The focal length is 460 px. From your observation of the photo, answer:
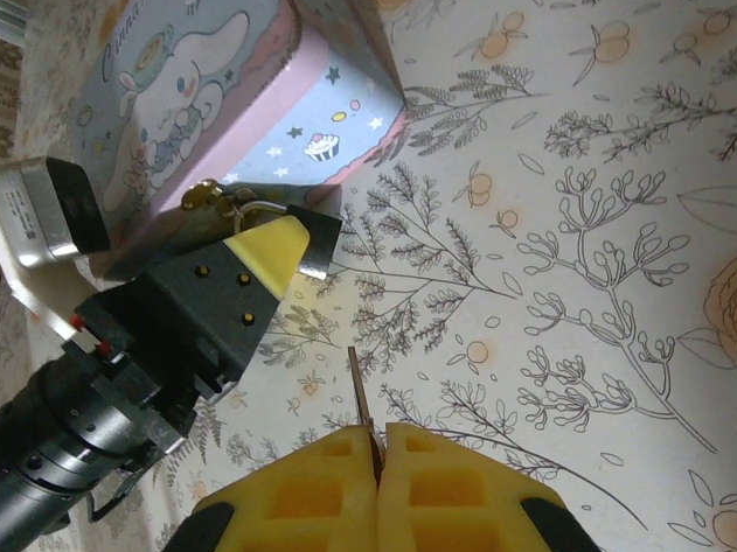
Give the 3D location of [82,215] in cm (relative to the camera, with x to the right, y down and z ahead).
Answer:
(-12.2, -2.6, 19.3)

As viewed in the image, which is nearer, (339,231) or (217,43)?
(217,43)

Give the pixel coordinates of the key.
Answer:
[359,388]

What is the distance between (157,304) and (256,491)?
5.10 inches

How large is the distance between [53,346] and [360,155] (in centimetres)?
41.8

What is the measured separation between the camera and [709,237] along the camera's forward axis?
141mm

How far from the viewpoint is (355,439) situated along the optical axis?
3.26 inches

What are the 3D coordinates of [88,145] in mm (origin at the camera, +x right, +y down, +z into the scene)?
(-160, -75, 258)

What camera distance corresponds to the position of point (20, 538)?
0.657 ft

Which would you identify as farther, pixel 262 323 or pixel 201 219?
pixel 201 219

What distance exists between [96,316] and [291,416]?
114 millimetres

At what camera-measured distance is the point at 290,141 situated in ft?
0.64

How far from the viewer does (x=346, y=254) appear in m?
0.23

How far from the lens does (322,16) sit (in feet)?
0.60

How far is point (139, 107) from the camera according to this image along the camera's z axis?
22.3 centimetres

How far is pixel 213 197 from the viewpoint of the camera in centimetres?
20.5

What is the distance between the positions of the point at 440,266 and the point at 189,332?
107 mm

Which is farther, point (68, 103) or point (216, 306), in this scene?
point (68, 103)

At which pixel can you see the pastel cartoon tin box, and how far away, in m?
[227,102], 0.178 m
